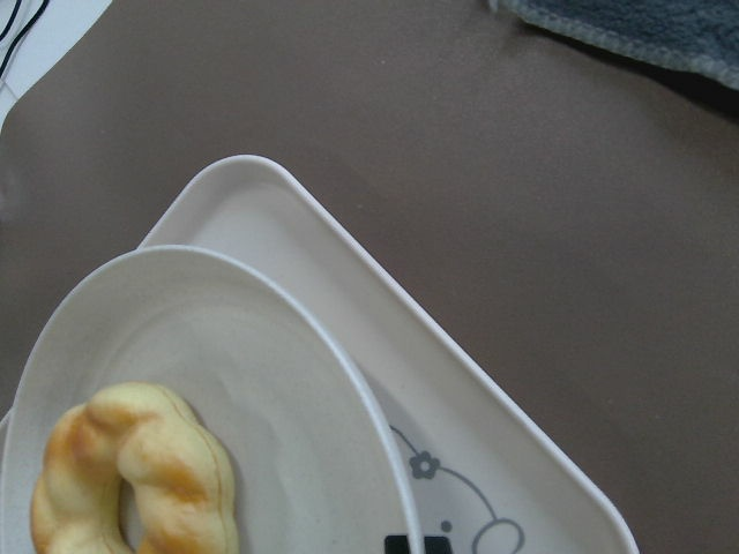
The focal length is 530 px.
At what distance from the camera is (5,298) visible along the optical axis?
0.277 m

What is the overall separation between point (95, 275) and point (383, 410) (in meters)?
0.120

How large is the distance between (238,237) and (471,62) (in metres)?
0.115

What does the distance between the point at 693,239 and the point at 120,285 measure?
19.9 cm

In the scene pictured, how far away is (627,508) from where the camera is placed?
16.2cm

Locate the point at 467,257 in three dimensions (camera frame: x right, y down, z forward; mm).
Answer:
(34, -6, 188)

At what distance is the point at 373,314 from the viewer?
19.7cm

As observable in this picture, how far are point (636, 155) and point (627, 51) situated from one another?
3.4 cm

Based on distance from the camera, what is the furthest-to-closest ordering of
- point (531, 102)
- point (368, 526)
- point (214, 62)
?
1. point (214, 62)
2. point (531, 102)
3. point (368, 526)

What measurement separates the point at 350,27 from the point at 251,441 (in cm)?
16.7

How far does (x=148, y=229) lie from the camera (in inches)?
9.65

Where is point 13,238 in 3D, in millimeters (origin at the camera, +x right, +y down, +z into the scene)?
(-187, -19, 279)

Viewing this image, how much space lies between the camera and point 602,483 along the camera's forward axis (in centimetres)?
16.5

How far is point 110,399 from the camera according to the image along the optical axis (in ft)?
0.617

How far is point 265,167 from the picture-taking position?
0.714ft

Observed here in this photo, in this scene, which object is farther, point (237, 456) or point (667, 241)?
point (237, 456)

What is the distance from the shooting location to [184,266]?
0.631 ft

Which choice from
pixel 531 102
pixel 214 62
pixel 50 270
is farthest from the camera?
pixel 50 270

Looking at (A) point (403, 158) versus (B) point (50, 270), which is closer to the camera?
(A) point (403, 158)

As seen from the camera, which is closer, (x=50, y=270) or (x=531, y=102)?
(x=531, y=102)

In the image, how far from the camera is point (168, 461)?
179mm

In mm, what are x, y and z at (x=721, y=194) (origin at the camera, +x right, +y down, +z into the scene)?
(106, -24, 161)

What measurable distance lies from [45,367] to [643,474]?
23.0 cm
